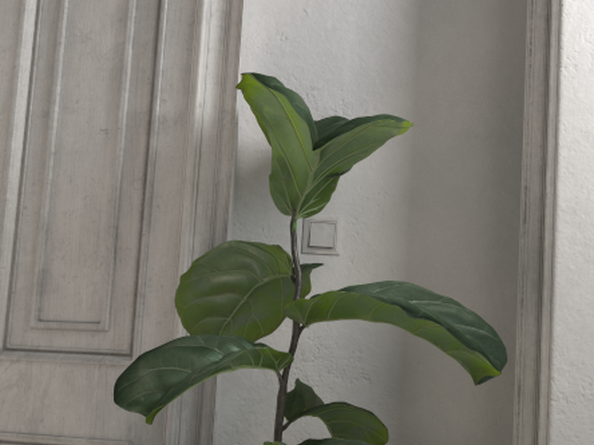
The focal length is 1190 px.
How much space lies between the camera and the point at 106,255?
2.61m

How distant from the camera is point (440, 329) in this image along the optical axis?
6.58ft

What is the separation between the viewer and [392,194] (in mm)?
2512

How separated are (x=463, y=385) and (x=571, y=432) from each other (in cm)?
40

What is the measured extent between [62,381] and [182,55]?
0.74 meters

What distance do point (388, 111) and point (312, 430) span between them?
69 cm

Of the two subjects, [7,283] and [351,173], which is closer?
[351,173]

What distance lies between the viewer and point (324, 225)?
2.50 meters

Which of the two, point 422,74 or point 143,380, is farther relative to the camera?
point 422,74

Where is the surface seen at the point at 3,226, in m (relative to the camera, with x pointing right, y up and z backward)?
(-0.65, -0.01, -2.71)

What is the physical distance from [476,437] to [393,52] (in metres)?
0.84

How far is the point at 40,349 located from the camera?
2.65 m

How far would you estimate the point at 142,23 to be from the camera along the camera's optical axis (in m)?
2.66

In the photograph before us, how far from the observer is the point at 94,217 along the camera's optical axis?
265 centimetres

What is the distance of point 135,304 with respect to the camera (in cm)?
257

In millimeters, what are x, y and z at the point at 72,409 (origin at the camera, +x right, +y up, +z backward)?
(-469, -395, -2578)

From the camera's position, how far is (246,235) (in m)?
2.51

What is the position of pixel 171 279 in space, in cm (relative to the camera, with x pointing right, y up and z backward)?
(-26, -12, -252)

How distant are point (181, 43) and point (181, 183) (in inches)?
12.1

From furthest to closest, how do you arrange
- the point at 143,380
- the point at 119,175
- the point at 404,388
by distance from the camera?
1. the point at 119,175
2. the point at 404,388
3. the point at 143,380

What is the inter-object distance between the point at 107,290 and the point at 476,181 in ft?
2.70

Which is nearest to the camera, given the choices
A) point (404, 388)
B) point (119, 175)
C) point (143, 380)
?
point (143, 380)

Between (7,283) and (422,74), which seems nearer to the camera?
(422,74)
